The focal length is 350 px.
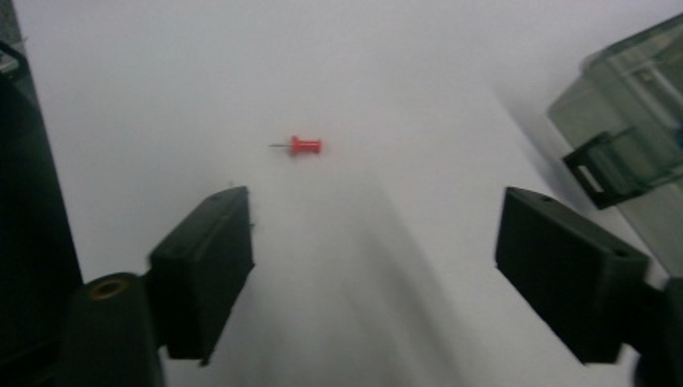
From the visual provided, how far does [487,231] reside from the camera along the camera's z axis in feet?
0.489

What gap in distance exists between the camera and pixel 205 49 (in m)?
0.179

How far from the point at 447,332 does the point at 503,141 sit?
89 mm

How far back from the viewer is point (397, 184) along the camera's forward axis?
15.6 cm

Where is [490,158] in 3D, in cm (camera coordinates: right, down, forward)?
(6.8, -1.6, 15.9)

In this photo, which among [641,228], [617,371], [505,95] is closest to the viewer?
[617,371]

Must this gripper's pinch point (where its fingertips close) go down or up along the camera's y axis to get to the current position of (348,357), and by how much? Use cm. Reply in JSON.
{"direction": "down", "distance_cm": 5.7}

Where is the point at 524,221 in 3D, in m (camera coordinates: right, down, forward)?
(0.045, 0.007, 0.085)

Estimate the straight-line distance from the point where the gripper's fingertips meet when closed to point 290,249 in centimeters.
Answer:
4.9

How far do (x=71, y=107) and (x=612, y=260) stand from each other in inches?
8.54

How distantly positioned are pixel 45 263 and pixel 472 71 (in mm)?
219

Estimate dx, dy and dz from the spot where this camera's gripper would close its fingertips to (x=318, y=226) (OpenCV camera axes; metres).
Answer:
(-0.019, 0.008, 0.038)

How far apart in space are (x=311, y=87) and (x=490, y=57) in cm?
9.2

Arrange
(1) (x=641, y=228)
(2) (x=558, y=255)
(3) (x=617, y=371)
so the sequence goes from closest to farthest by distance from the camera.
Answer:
(2) (x=558, y=255) < (3) (x=617, y=371) < (1) (x=641, y=228)

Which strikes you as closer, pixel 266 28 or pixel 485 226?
pixel 485 226

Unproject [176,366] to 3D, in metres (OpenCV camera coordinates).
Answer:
(-0.060, 0.064, 0.128)

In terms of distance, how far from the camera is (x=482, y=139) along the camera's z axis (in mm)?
162

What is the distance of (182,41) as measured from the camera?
180mm

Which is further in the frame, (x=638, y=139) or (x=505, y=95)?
(x=505, y=95)

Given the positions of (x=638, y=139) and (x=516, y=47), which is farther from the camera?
(x=516, y=47)

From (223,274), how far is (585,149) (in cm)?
14.1

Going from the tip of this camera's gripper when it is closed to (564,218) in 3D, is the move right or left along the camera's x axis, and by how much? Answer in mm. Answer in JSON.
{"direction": "right", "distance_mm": 40}

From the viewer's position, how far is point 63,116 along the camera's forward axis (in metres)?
0.169

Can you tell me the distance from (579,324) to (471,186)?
0.092 m

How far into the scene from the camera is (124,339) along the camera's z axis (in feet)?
0.174

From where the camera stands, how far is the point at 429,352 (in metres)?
0.135

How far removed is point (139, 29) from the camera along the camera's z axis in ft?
0.600
